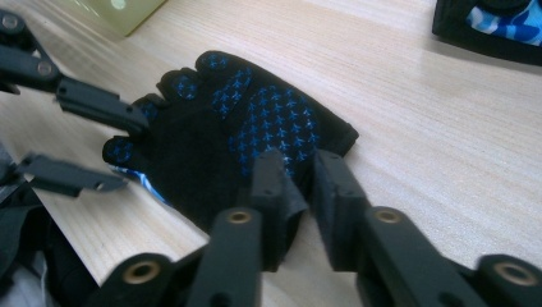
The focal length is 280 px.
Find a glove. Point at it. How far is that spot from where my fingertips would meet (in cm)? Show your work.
Where the fingertips would meet: pixel (292, 169), depth ≈ 11.2 cm
Glove: pixel (230, 113), depth ≈ 14.2 cm
Ahead = object depth - fingertip depth = 14.2 - 11.2 = 3.0 cm
Right of the fingertips ≈ -2.9 cm
Down from the fingertips ≈ -2.7 cm
Straight-line distance = √(ahead² + right² + down²) = √(3.0² + (-2.9)² + (-2.7)²) = 5.0 cm
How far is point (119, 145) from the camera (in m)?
0.148
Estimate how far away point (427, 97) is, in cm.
12.8
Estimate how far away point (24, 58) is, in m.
0.114
